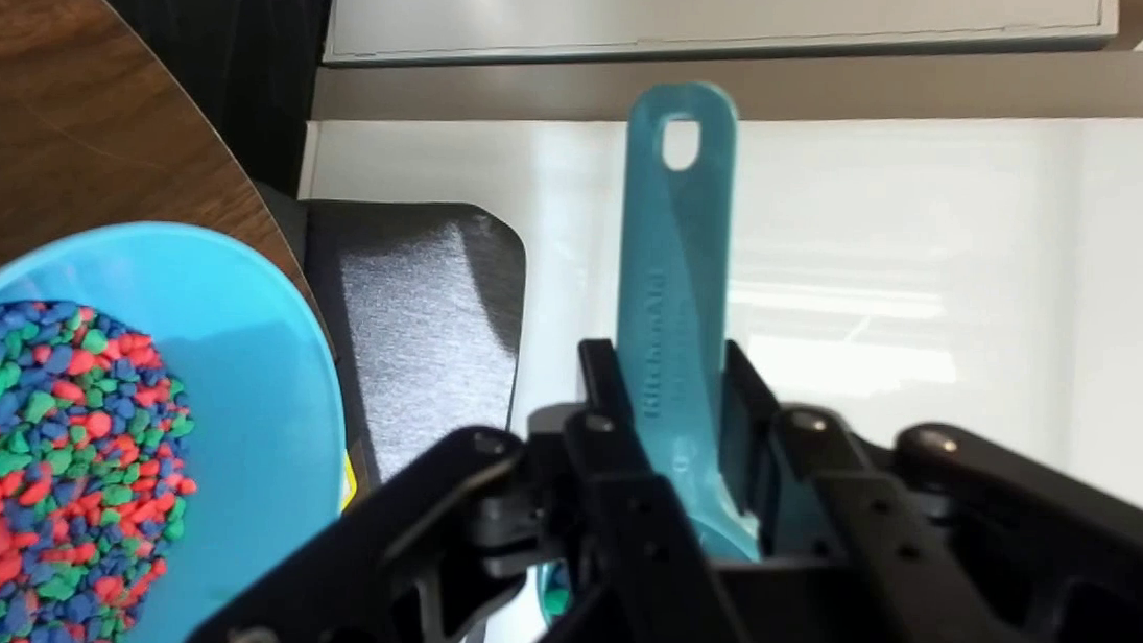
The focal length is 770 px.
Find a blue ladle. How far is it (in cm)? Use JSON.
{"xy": [676, 280], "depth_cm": 16.2}
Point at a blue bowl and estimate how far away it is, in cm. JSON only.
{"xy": [268, 448], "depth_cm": 27.5}
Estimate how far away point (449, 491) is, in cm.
10.8
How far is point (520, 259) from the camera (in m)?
1.297
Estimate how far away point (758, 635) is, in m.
0.085
